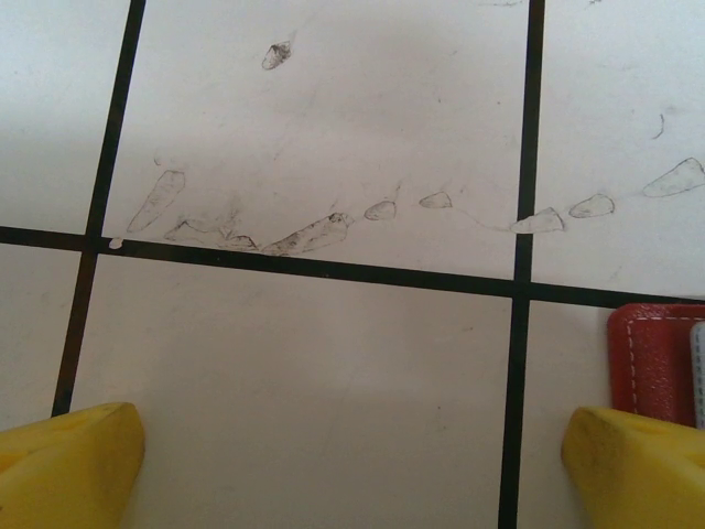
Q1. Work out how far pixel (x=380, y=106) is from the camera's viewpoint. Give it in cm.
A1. about 10.4 cm

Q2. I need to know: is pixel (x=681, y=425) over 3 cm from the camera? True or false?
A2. true

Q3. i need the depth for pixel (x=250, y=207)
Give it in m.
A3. about 0.102 m

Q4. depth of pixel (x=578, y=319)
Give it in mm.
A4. about 97 mm

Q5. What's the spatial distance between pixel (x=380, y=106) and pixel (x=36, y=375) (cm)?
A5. about 10.1 cm

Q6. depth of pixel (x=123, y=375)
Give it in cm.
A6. about 9.7 cm

